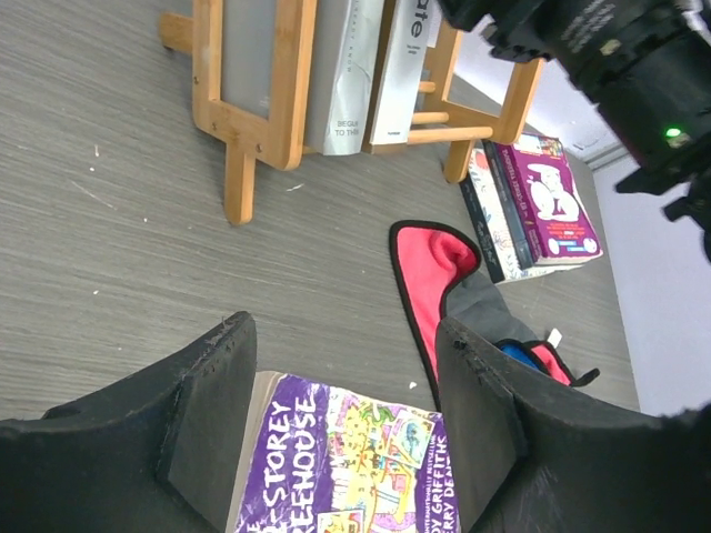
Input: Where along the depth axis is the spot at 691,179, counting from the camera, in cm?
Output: Maybe 24 cm.
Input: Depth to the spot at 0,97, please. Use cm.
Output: Roughly 35 cm from the viewpoint.
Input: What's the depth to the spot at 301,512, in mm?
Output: I'd say 325 mm.
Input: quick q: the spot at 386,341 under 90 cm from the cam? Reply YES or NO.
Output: YES
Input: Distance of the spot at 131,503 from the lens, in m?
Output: About 0.06 m from the camera.
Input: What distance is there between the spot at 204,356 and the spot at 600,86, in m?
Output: That's roughly 0.25 m.
